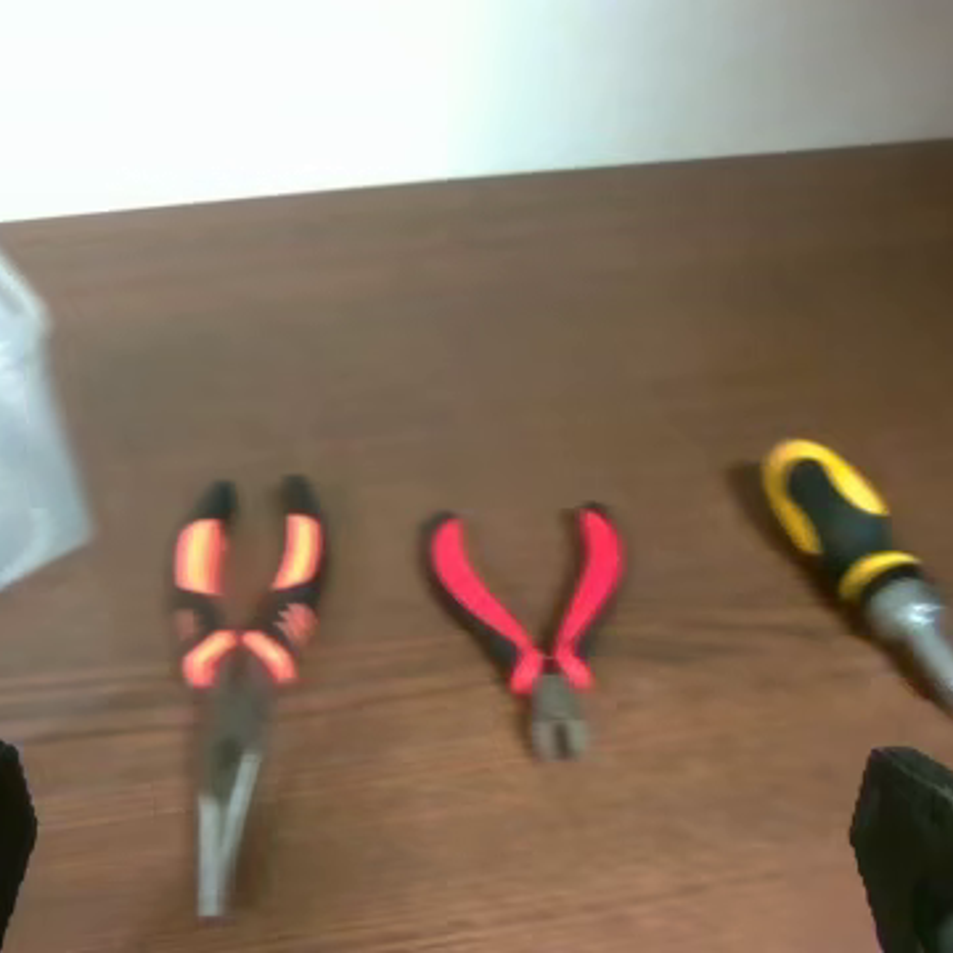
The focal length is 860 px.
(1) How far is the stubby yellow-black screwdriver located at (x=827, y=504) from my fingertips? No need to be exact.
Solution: 10 in
